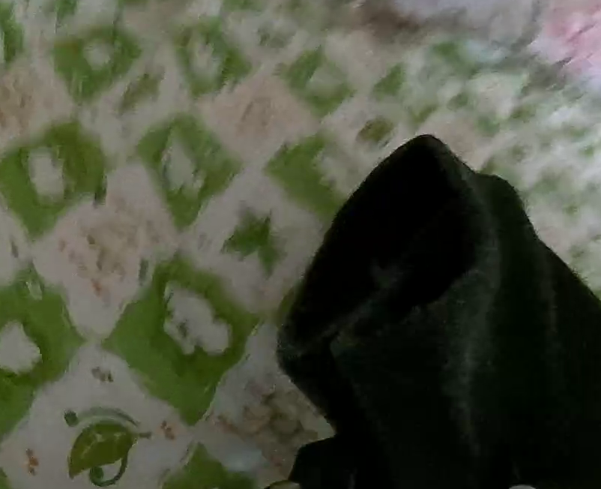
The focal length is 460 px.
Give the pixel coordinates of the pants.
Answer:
(488,339)

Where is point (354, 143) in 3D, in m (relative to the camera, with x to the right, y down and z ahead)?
(0.026, -0.050, 0.225)

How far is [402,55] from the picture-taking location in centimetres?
28.9

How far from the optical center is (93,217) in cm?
15.3

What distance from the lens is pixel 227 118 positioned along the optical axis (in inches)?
7.88

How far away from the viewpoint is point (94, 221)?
0.501 ft

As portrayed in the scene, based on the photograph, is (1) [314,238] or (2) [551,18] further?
(2) [551,18]

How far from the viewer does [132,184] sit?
165 mm

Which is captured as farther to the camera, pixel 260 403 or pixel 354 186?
pixel 354 186

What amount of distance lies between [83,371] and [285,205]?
4.01 inches

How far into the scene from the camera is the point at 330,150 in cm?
21.6

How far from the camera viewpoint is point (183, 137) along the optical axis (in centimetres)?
18.5

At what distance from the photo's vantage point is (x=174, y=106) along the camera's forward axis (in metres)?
0.191

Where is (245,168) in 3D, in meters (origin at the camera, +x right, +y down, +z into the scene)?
(-0.024, -0.031, 0.190)

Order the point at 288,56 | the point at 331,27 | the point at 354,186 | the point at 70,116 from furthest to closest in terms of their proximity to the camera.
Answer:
1. the point at 331,27
2. the point at 288,56
3. the point at 354,186
4. the point at 70,116

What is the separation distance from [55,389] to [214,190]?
3.70 inches

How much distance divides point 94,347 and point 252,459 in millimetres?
61

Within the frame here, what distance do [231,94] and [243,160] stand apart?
0.040 metres

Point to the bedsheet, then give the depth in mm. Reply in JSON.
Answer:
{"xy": [38, 203], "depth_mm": 148}
